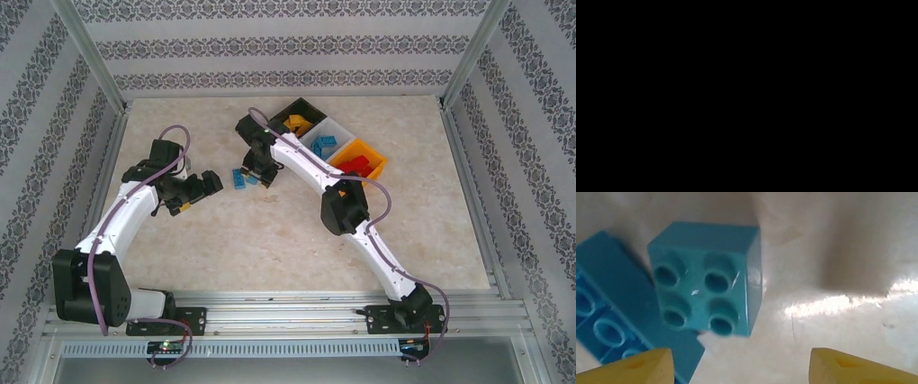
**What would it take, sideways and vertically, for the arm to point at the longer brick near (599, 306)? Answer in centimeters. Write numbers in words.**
five centimetres left, zero centimetres up

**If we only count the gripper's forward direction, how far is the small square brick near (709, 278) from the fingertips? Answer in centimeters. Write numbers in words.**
one centimetre

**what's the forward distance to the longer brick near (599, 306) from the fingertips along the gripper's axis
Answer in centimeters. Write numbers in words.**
two centimetres

